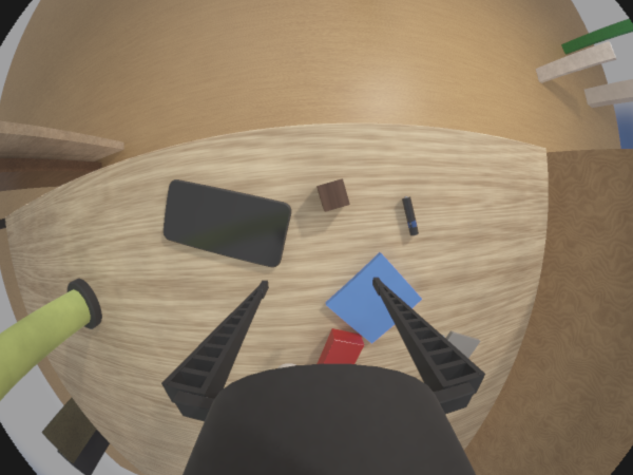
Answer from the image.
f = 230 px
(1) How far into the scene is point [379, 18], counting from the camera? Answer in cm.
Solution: 81.7
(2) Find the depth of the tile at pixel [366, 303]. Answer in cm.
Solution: 26.1
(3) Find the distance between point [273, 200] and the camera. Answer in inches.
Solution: 9.3
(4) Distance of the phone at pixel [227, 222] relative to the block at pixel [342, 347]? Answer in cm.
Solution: 19.3
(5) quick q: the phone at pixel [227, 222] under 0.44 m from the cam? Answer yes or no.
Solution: Yes.
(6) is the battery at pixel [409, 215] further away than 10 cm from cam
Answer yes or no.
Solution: Yes.
